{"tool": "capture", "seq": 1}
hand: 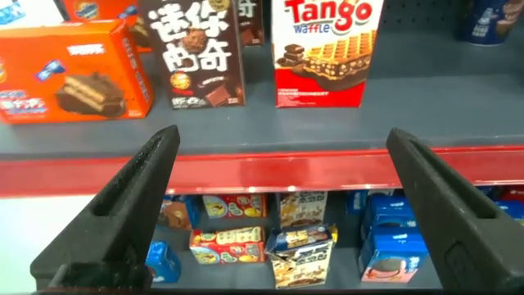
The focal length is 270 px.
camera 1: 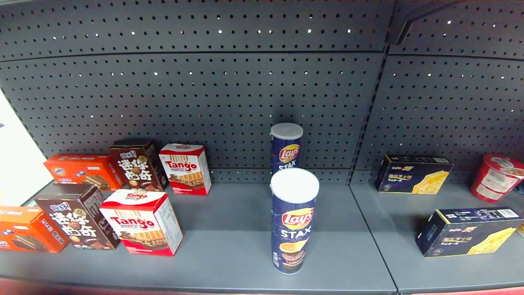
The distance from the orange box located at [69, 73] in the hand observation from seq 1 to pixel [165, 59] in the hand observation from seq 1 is 93 mm.
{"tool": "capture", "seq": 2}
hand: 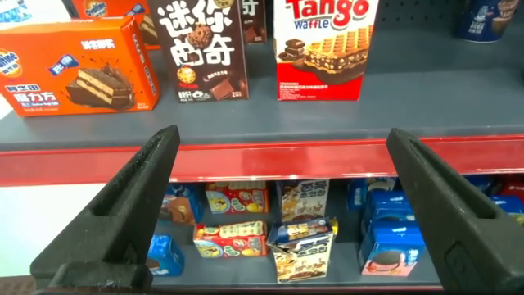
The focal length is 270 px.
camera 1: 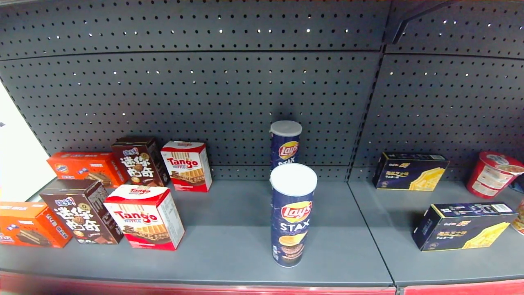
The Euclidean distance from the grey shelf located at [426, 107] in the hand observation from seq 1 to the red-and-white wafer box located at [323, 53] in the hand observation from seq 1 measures 131 mm.
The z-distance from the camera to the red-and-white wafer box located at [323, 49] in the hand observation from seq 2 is 272 mm.
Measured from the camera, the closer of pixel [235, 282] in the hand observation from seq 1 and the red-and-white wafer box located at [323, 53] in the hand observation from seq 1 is the red-and-white wafer box located at [323, 53] in the hand observation from seq 1.
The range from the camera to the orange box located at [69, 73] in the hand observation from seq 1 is 262 mm.
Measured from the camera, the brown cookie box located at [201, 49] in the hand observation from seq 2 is 280 mm away.
